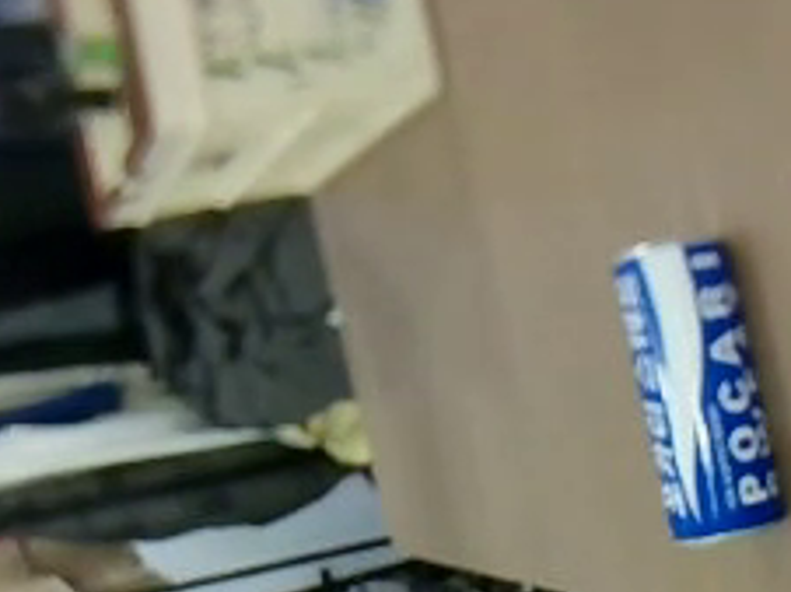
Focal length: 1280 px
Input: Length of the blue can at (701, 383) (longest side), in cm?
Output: 13.1 cm.
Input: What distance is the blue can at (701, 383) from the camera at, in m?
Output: 0.542 m.
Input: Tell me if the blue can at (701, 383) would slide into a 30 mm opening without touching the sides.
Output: No.
